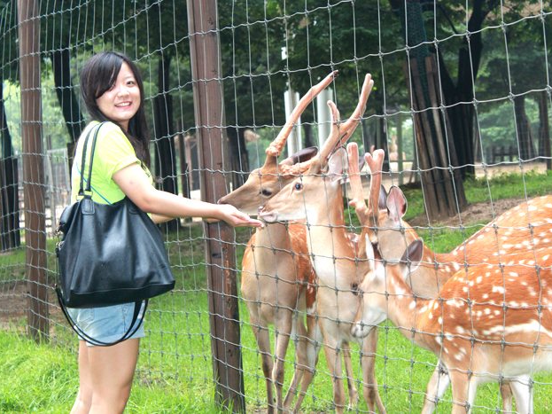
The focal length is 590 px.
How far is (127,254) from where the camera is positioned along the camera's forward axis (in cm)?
219

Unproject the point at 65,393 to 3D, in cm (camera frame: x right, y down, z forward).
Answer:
(-137, 121, 382)

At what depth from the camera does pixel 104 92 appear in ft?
7.88

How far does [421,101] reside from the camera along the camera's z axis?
8444mm

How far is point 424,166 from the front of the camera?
27.6 feet

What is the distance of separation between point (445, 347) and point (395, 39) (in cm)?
717

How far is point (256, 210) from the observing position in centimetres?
363

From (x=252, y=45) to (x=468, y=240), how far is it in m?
8.43

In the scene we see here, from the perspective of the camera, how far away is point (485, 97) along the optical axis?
21401 mm

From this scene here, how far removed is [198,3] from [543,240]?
2.52 meters

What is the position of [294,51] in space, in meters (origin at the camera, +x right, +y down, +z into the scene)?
(0.32, -2.67, 10.16)

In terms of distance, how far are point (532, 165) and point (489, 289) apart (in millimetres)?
16943

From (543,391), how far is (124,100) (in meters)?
2.94

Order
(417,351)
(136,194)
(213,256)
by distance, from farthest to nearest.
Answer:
(417,351) → (213,256) → (136,194)

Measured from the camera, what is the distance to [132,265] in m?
2.20

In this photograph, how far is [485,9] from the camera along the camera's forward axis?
1220 cm

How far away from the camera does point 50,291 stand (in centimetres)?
803

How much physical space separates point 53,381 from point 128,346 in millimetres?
1857

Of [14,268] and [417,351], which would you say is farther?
[14,268]

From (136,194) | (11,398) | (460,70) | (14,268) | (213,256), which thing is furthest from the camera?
(460,70)

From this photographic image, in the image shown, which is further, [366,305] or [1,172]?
[1,172]

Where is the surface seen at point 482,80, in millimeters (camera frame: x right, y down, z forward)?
(7348, -4510, 20963)
